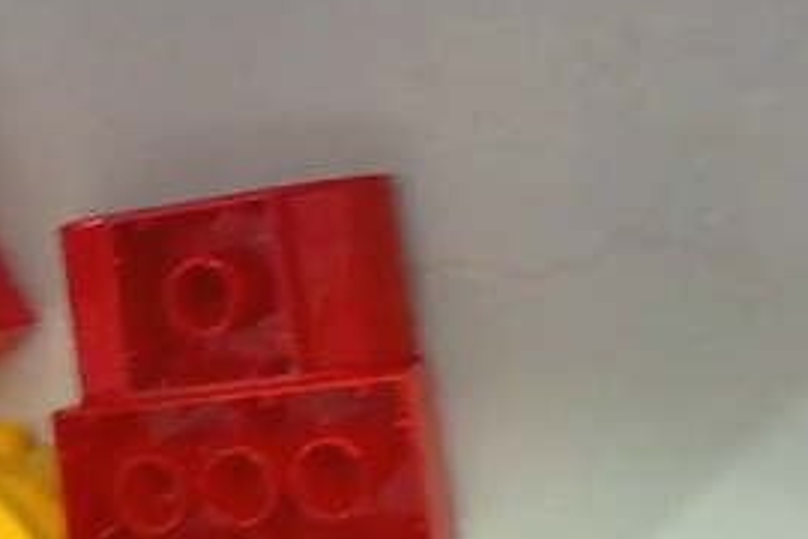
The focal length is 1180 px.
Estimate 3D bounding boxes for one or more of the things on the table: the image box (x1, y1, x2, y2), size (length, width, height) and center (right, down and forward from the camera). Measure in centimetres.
red toy block: [60, 177, 419, 401], [5.8, 3.1, 2.3], [-2.8, 0.3, 20.5] cm

